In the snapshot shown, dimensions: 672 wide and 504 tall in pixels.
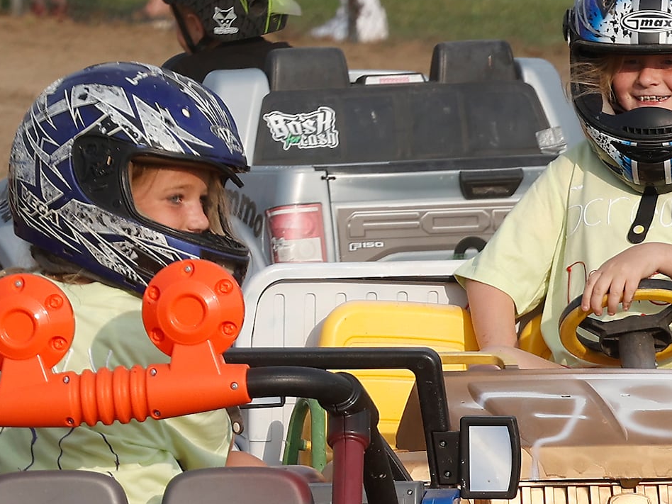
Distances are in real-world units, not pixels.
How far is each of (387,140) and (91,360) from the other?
246 inches

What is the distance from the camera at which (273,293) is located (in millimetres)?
8888

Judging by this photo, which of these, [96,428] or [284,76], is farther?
[284,76]

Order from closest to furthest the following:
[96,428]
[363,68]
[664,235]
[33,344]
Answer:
1. [33,344]
2. [96,428]
3. [664,235]
4. [363,68]

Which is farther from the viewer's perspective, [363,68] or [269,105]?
[363,68]

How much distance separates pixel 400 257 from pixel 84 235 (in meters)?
5.20

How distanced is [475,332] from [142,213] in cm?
240

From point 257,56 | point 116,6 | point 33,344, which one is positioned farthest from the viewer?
point 116,6

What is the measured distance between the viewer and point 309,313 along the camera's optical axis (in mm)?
8949

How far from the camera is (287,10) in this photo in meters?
13.9

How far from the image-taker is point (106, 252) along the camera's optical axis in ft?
20.7

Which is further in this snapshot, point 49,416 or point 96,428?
point 96,428

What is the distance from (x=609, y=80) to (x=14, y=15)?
76.6 ft

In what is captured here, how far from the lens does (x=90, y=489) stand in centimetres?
509

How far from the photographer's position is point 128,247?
6283 mm

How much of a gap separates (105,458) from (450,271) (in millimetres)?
3360

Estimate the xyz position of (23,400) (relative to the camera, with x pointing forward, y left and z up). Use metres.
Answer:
(4.68, 0.47, -0.22)

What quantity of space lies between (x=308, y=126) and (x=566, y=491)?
575 centimetres

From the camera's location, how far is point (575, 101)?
8.74 meters

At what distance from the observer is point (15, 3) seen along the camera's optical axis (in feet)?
103

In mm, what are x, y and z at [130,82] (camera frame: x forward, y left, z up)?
(6538, 428, 354)

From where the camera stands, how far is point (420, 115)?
12402 millimetres

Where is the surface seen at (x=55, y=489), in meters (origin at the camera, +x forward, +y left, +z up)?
(5.12, 0.46, -0.39)
